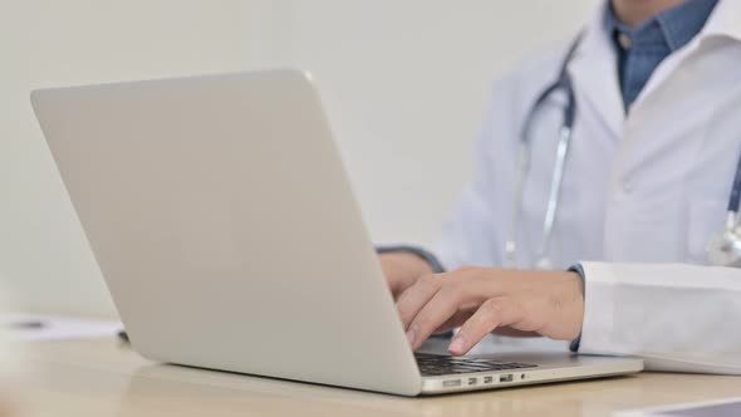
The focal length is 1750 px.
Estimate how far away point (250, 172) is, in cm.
111.0
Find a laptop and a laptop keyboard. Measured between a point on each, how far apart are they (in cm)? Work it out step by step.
Laptop: pixel (248, 235), depth ≈ 114.4 cm
Laptop keyboard: pixel (461, 364), depth ≈ 123.3 cm
Difference in the image plane ≈ 17.1 cm
Depth difference = 123.3 − 114.4 = 8.9 cm
Straight-line distance = √(difference in the image plane² + depth difference²) = √(17.1² + 8.9²) = 19.3 cm
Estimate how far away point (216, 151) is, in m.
1.126
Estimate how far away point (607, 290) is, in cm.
134.1
